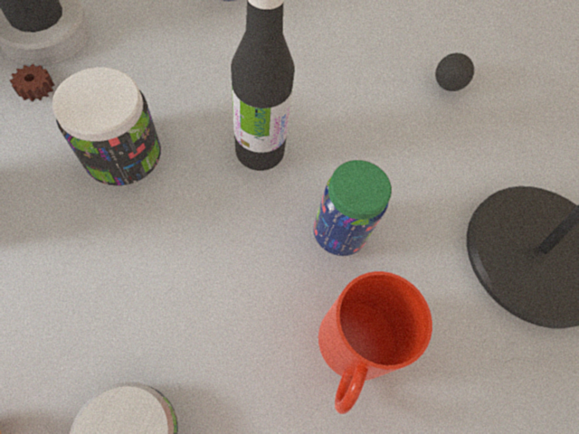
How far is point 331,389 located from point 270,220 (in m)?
0.188

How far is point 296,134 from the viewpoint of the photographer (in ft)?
1.806

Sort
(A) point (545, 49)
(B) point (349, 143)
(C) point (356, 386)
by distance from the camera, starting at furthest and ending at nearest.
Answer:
(A) point (545, 49), (B) point (349, 143), (C) point (356, 386)

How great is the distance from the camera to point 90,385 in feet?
1.349

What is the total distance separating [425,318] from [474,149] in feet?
0.945

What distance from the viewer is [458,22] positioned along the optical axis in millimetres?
660

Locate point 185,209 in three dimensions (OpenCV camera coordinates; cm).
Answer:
(-11.7, -0.9, 49.5)

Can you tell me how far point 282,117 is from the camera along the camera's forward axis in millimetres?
448

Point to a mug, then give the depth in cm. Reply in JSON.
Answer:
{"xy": [374, 331], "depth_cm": 45.0}

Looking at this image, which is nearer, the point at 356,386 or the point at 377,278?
the point at 356,386

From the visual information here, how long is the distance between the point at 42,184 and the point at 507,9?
70.1 centimetres

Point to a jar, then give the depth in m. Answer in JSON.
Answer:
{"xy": [351, 207], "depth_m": 0.390}

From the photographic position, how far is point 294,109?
0.566 m

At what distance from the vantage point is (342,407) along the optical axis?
1.164 ft

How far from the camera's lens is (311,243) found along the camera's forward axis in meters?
0.490

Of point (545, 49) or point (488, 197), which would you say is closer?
point (488, 197)

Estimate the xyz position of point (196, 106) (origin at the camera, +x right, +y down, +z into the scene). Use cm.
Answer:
(-11.7, -14.0, 55.6)

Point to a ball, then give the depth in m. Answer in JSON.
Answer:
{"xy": [454, 71], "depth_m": 0.561}

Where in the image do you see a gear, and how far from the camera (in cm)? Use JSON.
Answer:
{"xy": [32, 82], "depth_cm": 53.0}

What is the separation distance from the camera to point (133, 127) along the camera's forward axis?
43.5 centimetres

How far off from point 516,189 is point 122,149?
17.42 inches
